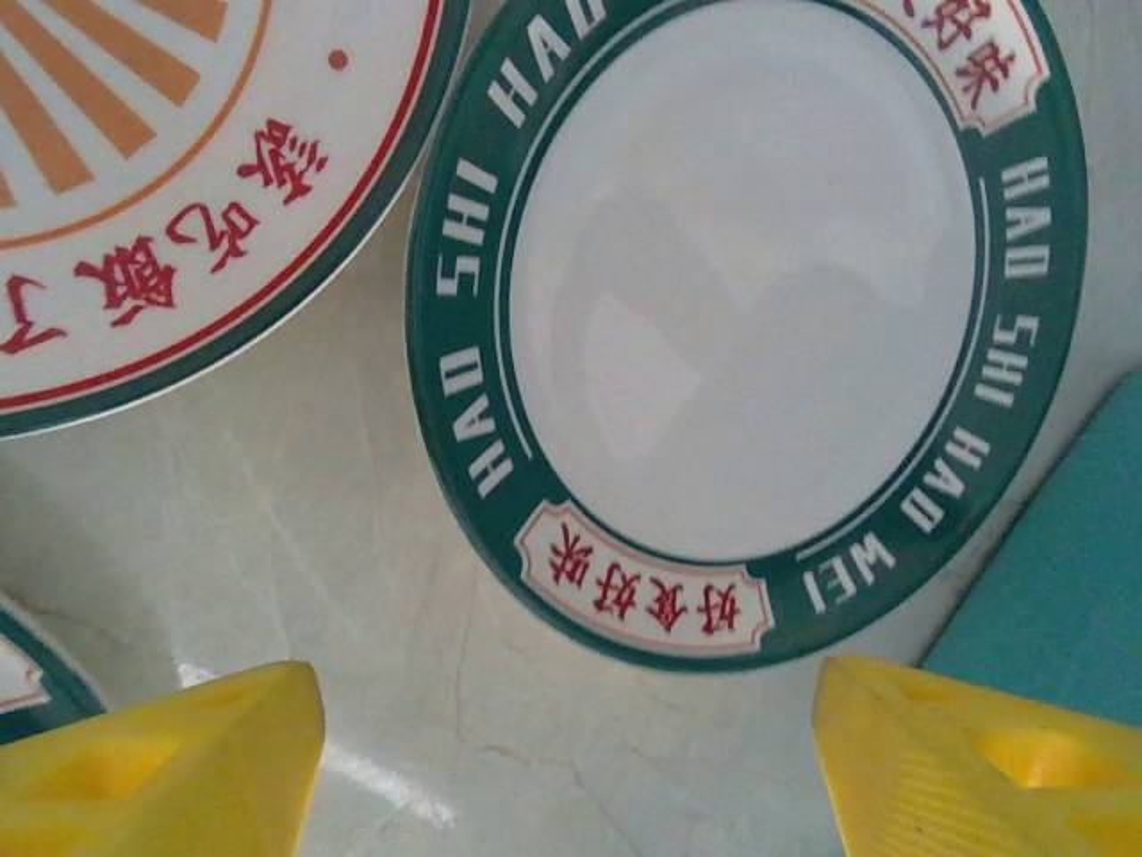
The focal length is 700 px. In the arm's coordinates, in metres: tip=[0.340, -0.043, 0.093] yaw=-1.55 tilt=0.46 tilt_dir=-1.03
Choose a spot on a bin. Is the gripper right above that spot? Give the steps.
Bin: at (1071, 574)
Where the gripper would land: (436, 517)
Gap right in the image ≈ 0.176 m
Gap up in the image ≈ -0.032 m
Image right, in the arm's axes = (cos(yaw), sin(yaw)) = (cos(-1.55), sin(-1.55)) = (0.021, -1.000)
Image up, in the arm's axes = (-sin(yaw), cos(yaw)) = (1.000, 0.021)
Move = gap right × image right + gap up × image up = 0.176 × (0.021, -1.000) + (-0.032) × (1.000, 0.021) = (-0.028, -0.177) m
Goal = tip + move = (0.340, -0.043) + (-0.028, -0.177) = (0.312, -0.220) m
Length of the move = √((-0.028)² + (-0.177)²) = 0.179 m
Lined up (within 0.02 m)? 0.179 ≥ 0.02, so no
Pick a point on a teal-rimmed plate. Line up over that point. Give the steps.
Teal-rimmed plate: at (750, 322)
Where the gripper would land: (436, 517)
Gap right in the image ≈ 0.080 m
Gap up in the image ≈ 0.041 m
Image right, in the arm's axes = (cos(yaw), sin(yaw)) = (cos(-1.55), sin(-1.55)) = (0.021, -1.000)
Image up, in the arm's axes = (-sin(yaw), cos(yaw)) = (1.000, 0.021)
Move = gap right × image right + gap up × image up = 0.080 × (0.021, -1.000) + 0.041 × (1.000, 0.021) = (0.043, -0.079) m
Goal = tip + move = (0.340, -0.043) + (0.043, -0.079) = (0.383, -0.122) m
Length of the move = √(0.043² + (-0.079)²) = 0.090 m
Lined up before the move (within 0.02 m)? 0.090 ≥ 0.02, so no
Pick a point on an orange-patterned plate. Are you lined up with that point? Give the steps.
Orange-patterned plate: at (143, 181)
Where the gripper would land: (436, 517)
Gap right in the image ≈ -0.050 m
Gap up in the image ≈ 0.071 m
Image right, in the arm's axes = (cos(yaw), sin(yaw)) = (cos(-1.55), sin(-1.55)) = (0.021, -1.000)
Image up, in the arm's axes = (-sin(yaw), cos(yaw)) = (1.000, 0.021)
Move = gap right × image right + gap up × image up = -0.050 × (0.021, -1.000) + 0.071 × (1.000, 0.021) = (0.070, 0.051) m
Goal = tip + move = (0.340, -0.043) + (0.070, 0.051) = (0.410, 0.008) m
Length of the move = √(0.070² + 0.051²) = 0.087 m
Lined up (within 0.02 m)? 0.087 ≥ 0.02, so no
